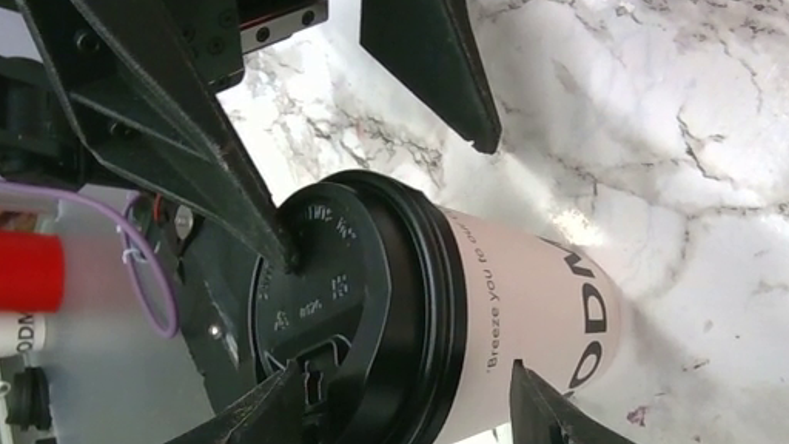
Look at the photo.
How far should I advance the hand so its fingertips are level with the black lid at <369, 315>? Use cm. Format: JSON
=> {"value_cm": 1.1}
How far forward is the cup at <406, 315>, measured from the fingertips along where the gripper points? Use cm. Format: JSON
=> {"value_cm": 1.0}
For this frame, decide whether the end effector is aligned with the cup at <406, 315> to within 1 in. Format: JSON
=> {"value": true}
